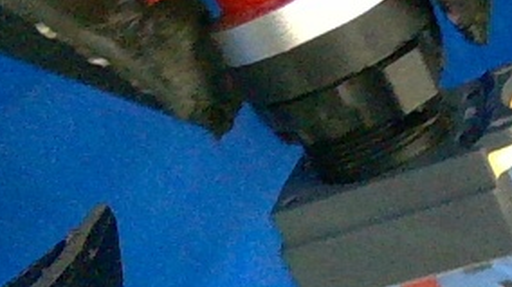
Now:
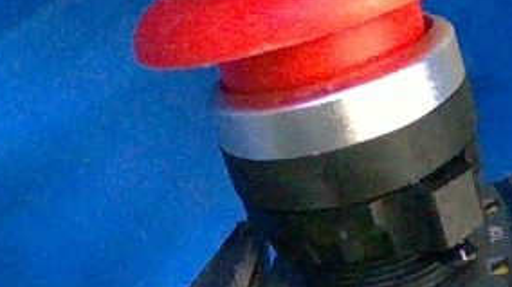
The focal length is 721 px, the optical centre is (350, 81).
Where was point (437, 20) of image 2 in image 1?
moved
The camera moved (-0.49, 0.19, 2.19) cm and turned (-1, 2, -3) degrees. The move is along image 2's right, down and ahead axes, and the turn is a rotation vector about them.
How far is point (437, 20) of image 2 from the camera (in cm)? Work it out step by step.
Match in image 1: it moved, so can't triangulate
Depth by eye ≈ 8.3 cm
